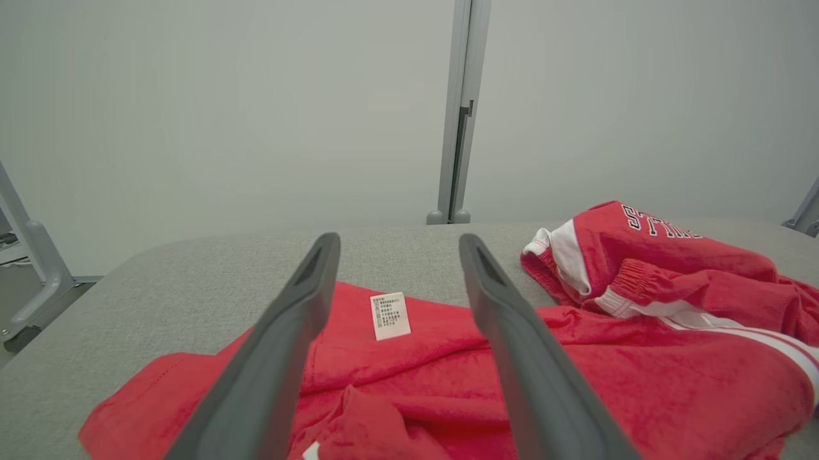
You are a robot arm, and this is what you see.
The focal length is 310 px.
What depth does the camera see the garment at, in mm?
about 190 millimeters
What depth does the camera see the label at, in mm?
about 231 millimeters
Set the gripper width for the label: how wide is it, in mm?
about 25 millimeters
